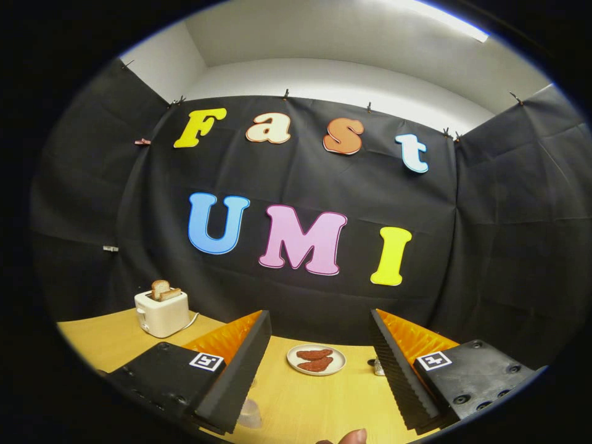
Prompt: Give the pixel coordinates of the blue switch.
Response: I can't see the blue switch here.

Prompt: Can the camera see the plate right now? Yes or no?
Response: Yes

